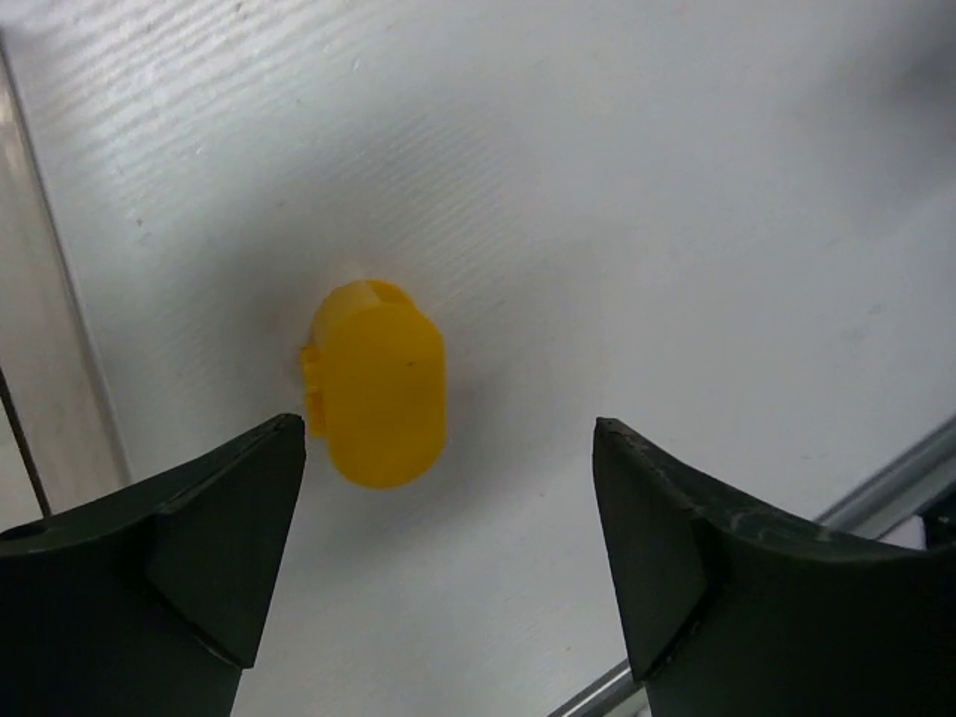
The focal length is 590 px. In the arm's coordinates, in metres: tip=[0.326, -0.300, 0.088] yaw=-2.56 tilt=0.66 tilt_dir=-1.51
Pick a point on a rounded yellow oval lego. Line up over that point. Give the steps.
Rounded yellow oval lego: at (374, 359)
Going straight down, the gripper lands at: (406, 382)
Offset right in the picture ≈ -0.010 m
Offset up in the picture ≈ 0.009 m
Picture right, in the arm's axes = (cos(yaw), sin(yaw)) = (cos(-2.56), sin(-2.56)) = (-0.836, -0.549)
Picture up, in the arm's axes = (-sin(yaw), cos(yaw)) = (0.549, -0.836)
Move = offset right · picture right + offset up · picture up = -0.010 · (-0.836, -0.549) + 0.009 · (0.549, -0.836) = (0.013, -0.002) m
Target = tip + move = (0.326, -0.300) + (0.013, -0.002) = (0.339, -0.302) m
Distance to move = √(0.013² + (-0.002)²) = 0.013 m
Lined up before moving (within 0.02 m)? 0.013 < 0.02, so yes
